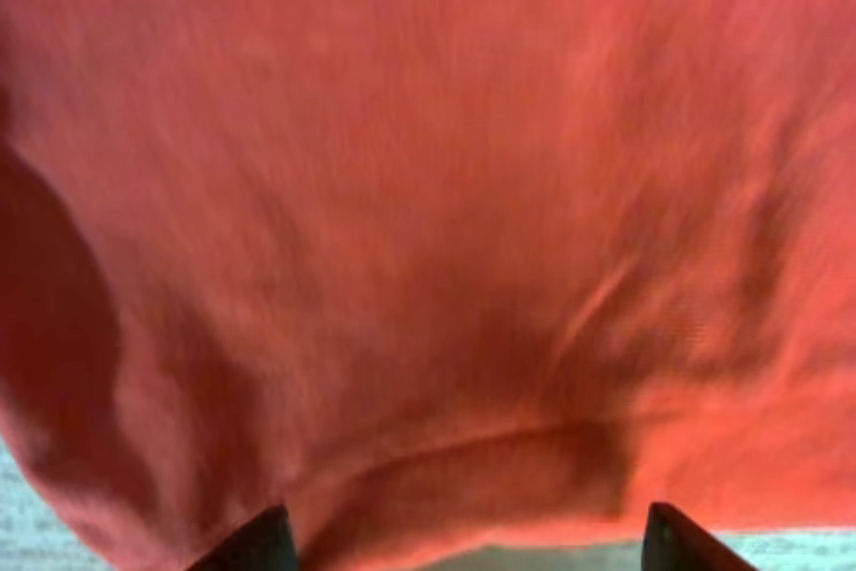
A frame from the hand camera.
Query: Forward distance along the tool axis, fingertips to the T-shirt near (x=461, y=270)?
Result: roughly 0.9 in
